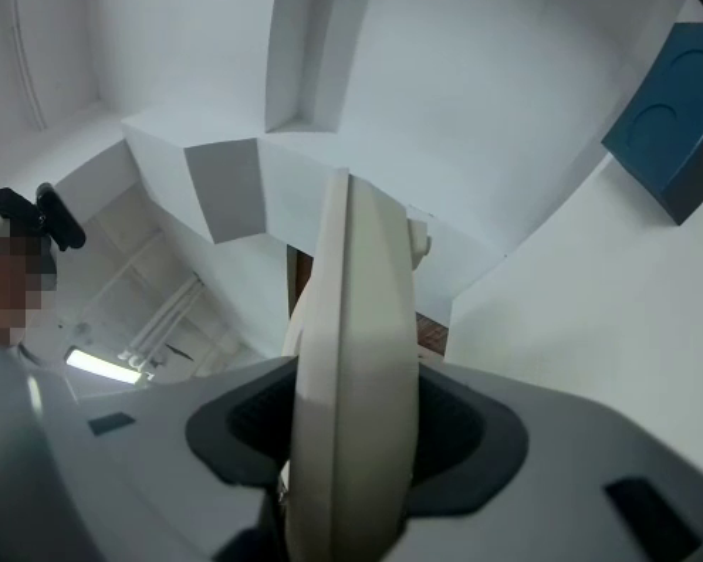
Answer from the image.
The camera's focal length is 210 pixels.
Comparing how far the surface at column 219, row 283 and the surface at column 260, row 155 are from the camera, the nearer is the surface at column 260, row 155.
Of the pair the surface at column 277, row 102 and the surface at column 213, row 260, the one farther out is the surface at column 213, row 260.
The surface at column 442, row 200 sits 488 mm from the camera.
